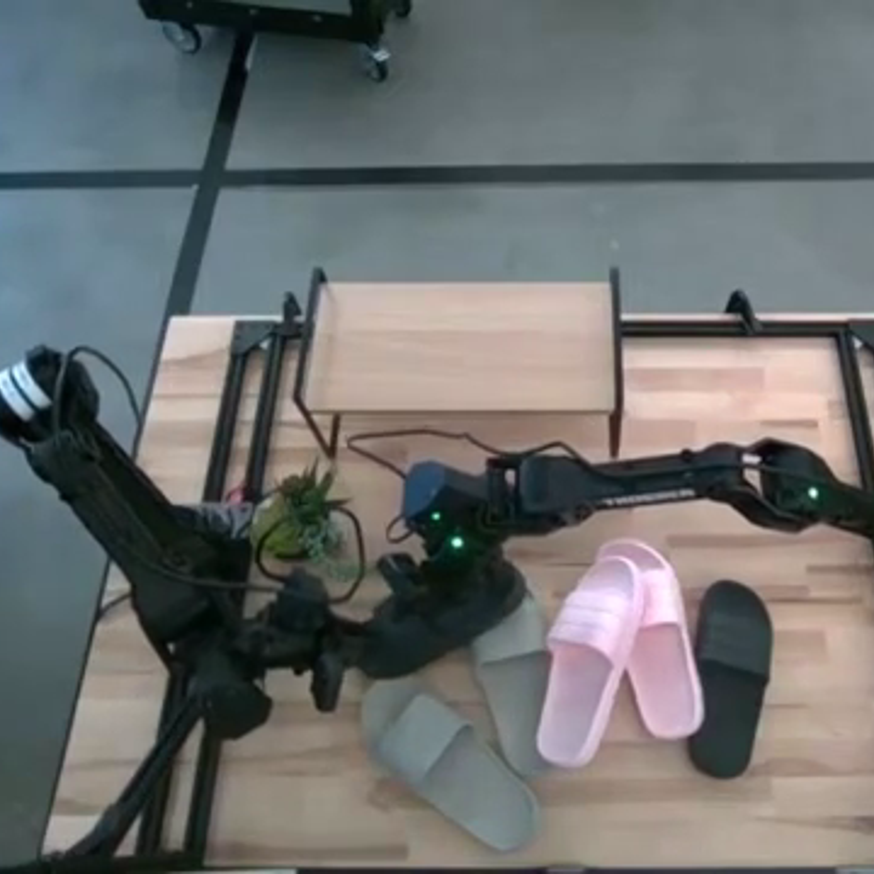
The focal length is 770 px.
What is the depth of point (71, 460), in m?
0.705
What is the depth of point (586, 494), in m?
0.769
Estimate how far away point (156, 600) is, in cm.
75.0
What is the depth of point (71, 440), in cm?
70.5
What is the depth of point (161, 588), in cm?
75.1
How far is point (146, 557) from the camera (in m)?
0.746
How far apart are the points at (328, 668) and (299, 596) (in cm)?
8.5
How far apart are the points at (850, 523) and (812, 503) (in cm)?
10.5
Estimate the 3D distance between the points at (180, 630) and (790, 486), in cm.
61.8
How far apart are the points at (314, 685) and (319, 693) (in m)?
0.012
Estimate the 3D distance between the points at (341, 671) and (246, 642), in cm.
10.7
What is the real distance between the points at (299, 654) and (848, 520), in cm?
60.8
